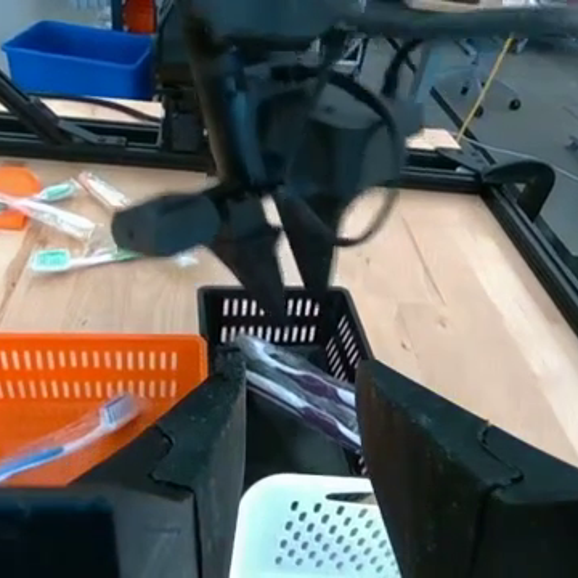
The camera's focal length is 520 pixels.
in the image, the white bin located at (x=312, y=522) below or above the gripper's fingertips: below
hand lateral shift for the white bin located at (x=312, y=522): 2 cm right
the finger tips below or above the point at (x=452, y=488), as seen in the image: above
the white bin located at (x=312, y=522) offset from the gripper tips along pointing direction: 9 cm
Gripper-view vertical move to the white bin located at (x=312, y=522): down
